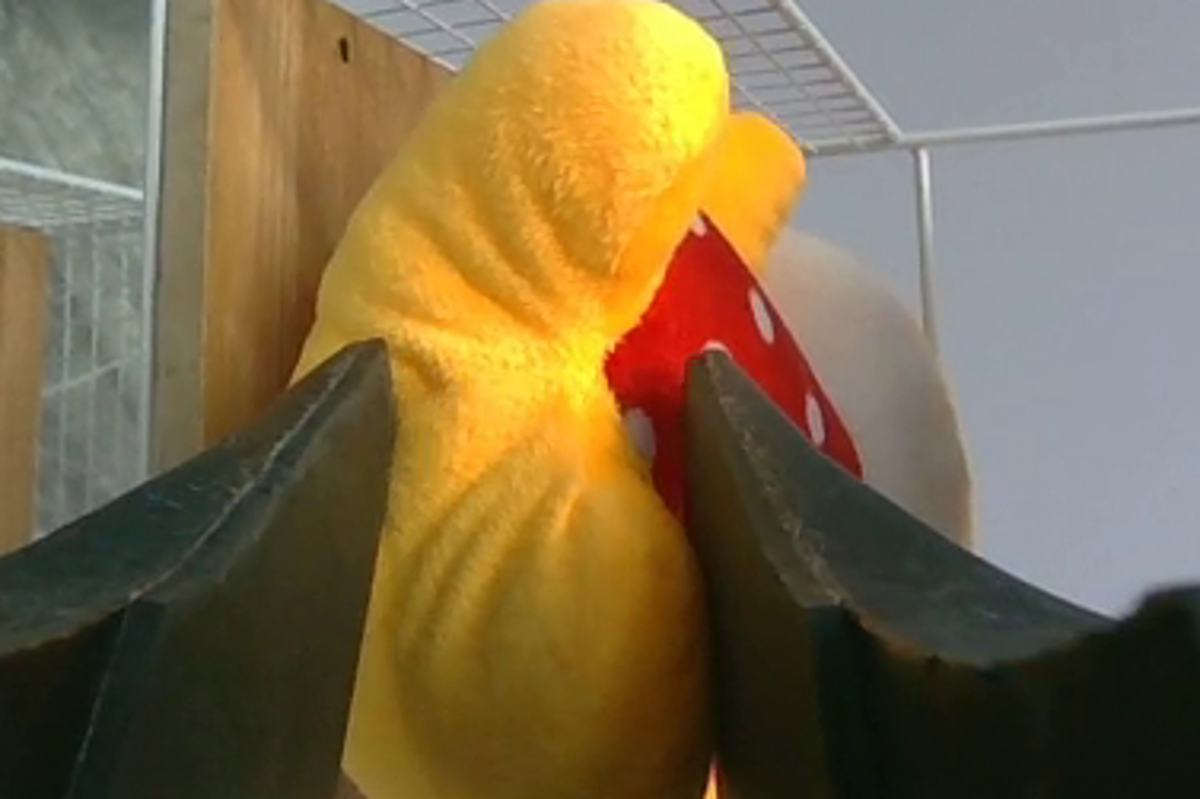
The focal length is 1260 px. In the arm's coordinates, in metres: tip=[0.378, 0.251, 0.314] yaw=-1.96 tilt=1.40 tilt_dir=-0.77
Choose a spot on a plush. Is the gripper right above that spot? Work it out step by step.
Plush: pixel (568, 227)
Spot straight below the gripper: (530, 374)
Error right in the picture: about -0.022 m (measured in the arm's xy plane; from this camera angle, the point appears right of the landing spot)
Error up in the picture: about 0.011 m
Picture right, in the arm's axes = (cos(yaw), sin(yaw)) = (cos(-1.96), sin(-1.96)) = (-0.379, -0.925)
Picture up, in the arm's axes = (-sin(yaw), cos(yaw)) = (0.925, -0.379)
Move = error right * picture right + error up * picture up = -0.022 * (-0.379, -0.925) + 0.011 * (0.925, -0.379) = (0.019, 0.016) m
New position = tip + move = (0.378, 0.251) + (0.019, 0.016) = (0.397, 0.267) m
Length of the move = sqrt(0.019^2 + 0.016^2) = 0.025 m
Lined up (within 0.02 m)? 0.025 >= 0.02, so no
